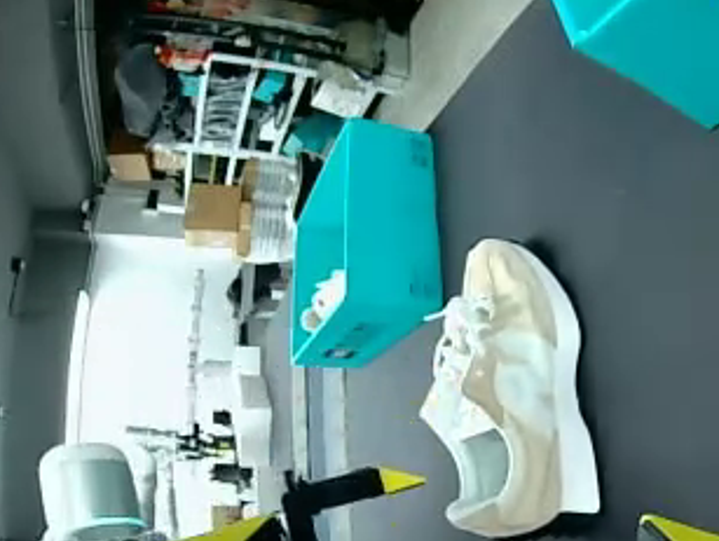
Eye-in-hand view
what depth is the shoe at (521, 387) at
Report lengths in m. 0.369 meters
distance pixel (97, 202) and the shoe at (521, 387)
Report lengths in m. 5.707 meters
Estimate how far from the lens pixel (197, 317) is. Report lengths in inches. 169.9 inches
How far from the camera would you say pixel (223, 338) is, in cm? 497.9 centimeters
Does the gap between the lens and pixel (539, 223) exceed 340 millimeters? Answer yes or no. yes
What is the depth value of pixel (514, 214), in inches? 20.7 inches
